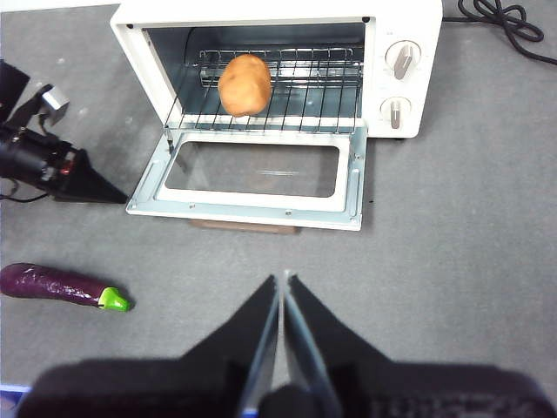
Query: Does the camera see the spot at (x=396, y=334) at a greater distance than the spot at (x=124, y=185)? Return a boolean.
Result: false
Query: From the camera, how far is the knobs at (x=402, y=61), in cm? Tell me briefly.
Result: The knobs at (x=402, y=61) sits about 42 cm away.
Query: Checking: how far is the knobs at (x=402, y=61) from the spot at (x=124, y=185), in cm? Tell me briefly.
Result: Best guess: 41 cm.
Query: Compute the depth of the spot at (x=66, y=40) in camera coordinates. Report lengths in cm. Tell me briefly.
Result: About 80 cm from the camera.
